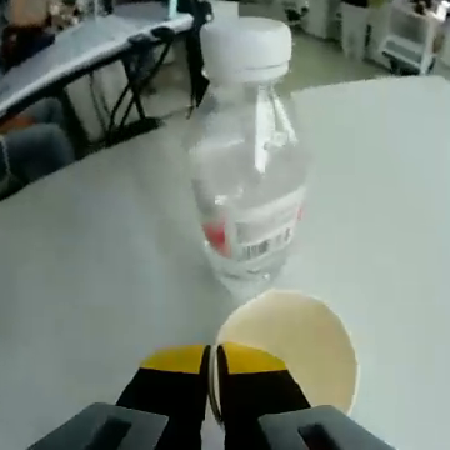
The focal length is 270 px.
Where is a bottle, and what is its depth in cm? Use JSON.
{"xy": [246, 151], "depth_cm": 9.5}
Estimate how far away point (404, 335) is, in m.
0.153
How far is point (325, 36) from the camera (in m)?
2.725
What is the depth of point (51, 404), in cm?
14.5
